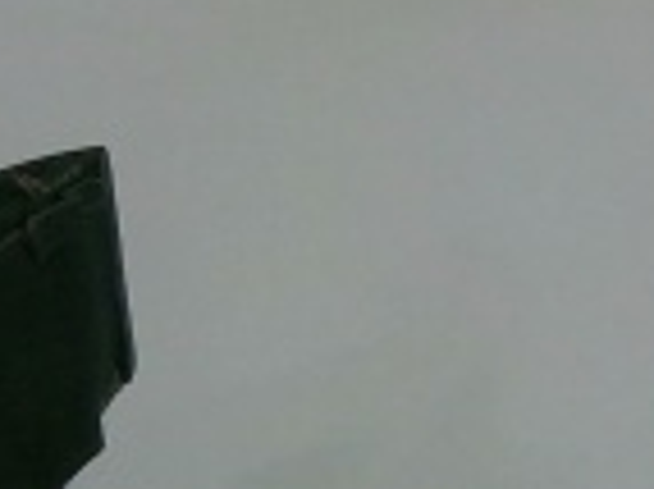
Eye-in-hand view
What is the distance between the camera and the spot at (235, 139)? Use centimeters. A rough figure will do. 27 cm
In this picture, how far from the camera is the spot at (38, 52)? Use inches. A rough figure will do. 12 in
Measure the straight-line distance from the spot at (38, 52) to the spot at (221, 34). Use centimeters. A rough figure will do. 5 cm
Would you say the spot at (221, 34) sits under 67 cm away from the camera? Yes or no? yes
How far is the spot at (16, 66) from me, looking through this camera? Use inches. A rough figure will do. 12 in
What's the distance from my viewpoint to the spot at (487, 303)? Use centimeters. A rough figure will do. 21 cm
